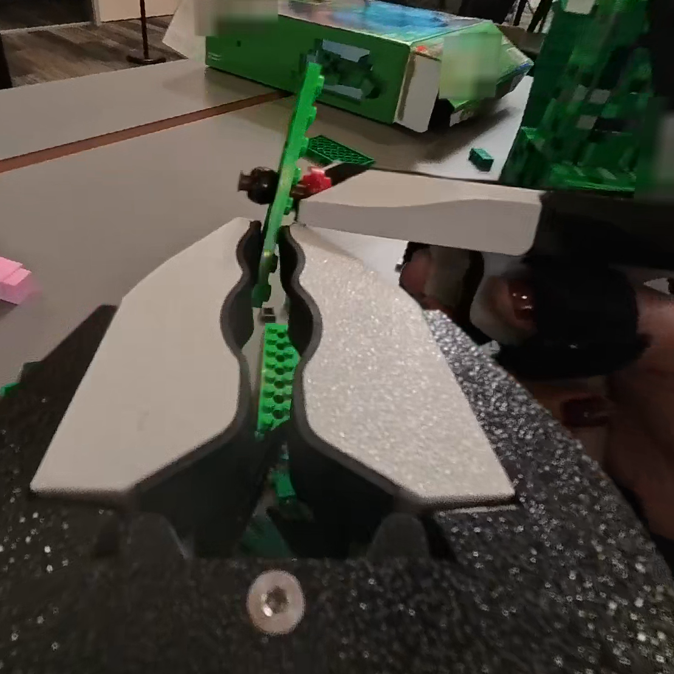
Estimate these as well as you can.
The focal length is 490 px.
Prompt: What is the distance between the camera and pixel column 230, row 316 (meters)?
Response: 0.092 m

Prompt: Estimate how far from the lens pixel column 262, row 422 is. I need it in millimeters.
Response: 196 mm

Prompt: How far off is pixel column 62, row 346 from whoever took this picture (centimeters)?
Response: 8.1 cm

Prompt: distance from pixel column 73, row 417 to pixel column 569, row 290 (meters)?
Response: 0.115 m

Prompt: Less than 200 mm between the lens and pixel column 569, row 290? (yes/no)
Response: yes

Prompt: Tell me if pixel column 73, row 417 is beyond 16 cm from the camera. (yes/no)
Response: no

